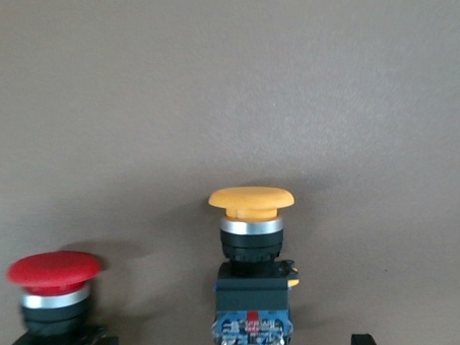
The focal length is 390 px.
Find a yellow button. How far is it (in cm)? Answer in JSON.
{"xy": [246, 203], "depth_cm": 18.3}
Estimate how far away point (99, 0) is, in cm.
19.3
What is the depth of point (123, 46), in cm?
19.6
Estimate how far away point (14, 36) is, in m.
0.194
